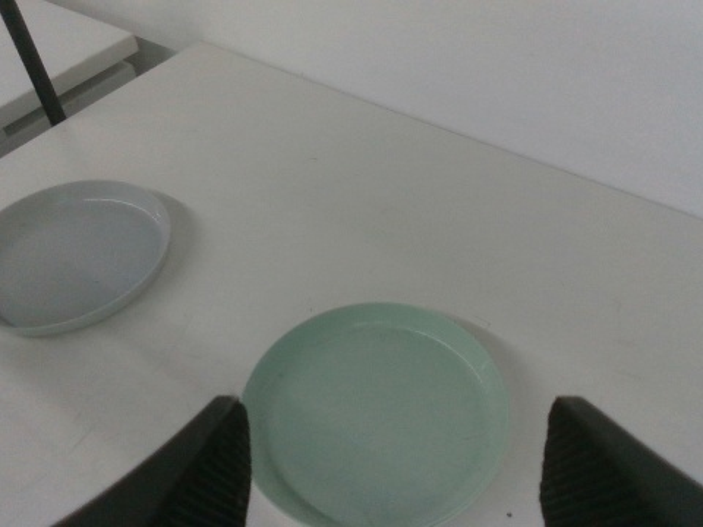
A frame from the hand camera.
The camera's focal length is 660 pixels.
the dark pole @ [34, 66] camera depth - 743mm.
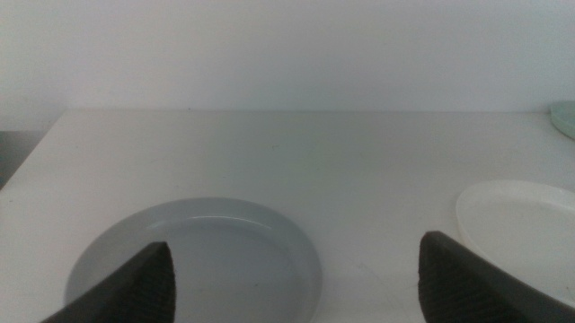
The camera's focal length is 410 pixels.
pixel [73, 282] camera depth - 296mm.
